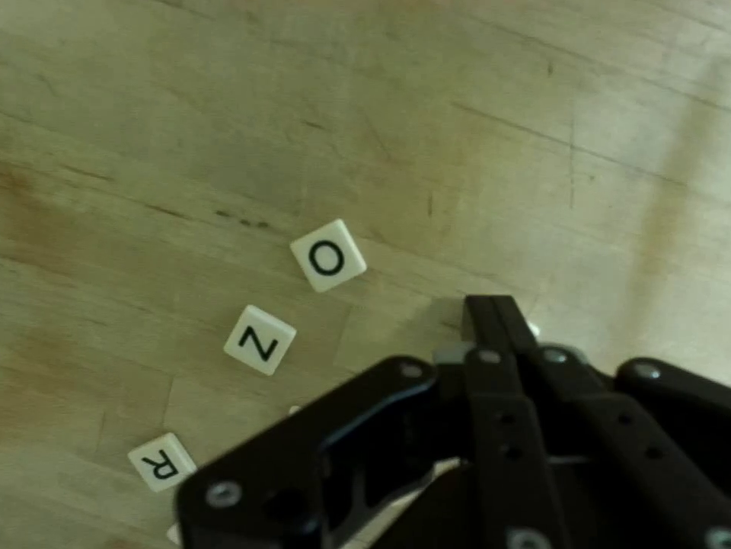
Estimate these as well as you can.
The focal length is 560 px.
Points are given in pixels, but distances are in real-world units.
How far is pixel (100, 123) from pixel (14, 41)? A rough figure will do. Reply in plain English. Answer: About 0.03 m.
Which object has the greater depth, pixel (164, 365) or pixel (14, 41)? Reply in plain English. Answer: Pixel (164, 365) is further.
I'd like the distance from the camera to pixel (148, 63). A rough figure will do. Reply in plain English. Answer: The camera is 0.17 m from pixel (148, 63).
